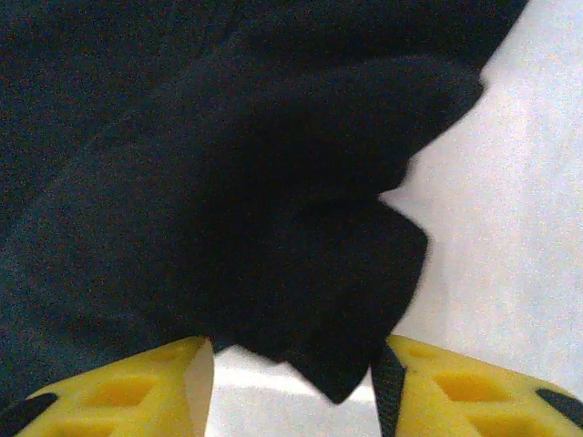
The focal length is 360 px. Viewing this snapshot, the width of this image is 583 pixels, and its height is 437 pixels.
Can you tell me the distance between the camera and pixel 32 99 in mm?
143

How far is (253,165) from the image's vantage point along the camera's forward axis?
98mm

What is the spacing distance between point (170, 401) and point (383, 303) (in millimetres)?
61

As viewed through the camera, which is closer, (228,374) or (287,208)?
(287,208)

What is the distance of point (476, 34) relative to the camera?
103 mm

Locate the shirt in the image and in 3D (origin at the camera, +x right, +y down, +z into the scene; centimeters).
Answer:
(355, 246), at (1.9, 0.7, 10.0)

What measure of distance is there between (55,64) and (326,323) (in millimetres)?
142

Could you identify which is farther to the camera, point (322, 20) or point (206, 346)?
point (322, 20)

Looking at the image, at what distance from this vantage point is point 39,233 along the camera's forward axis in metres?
0.13

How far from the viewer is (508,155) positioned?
0.11 m

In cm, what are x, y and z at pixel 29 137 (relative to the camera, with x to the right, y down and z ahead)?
(-10.6, -3.4, 14.6)

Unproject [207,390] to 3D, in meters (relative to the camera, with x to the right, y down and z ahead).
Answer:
(-0.020, 0.043, 0.090)

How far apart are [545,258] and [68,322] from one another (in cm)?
17.0

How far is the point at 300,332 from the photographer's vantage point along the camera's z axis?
0.09m

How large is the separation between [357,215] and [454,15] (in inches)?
2.52

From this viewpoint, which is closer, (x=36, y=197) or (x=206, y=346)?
(x=206, y=346)

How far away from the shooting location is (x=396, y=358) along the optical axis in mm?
75

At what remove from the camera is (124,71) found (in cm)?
13.3
